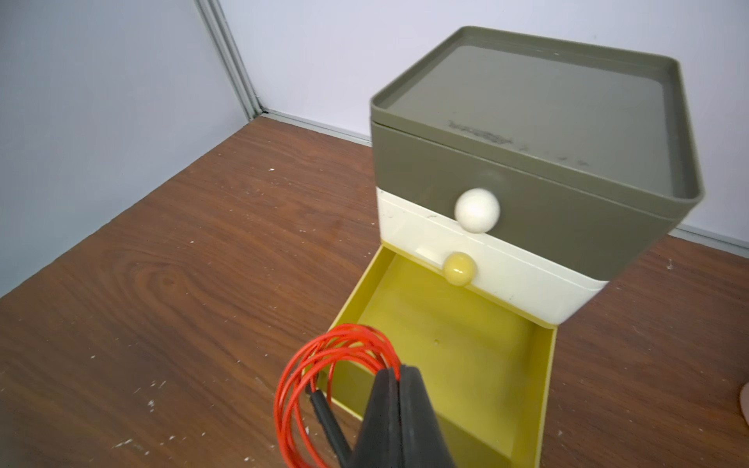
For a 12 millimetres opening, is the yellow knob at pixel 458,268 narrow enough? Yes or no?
no
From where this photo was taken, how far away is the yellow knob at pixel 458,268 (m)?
0.226 metres
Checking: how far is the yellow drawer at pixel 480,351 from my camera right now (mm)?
297 millimetres
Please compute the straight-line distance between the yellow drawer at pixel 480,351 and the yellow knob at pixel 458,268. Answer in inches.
5.0 inches
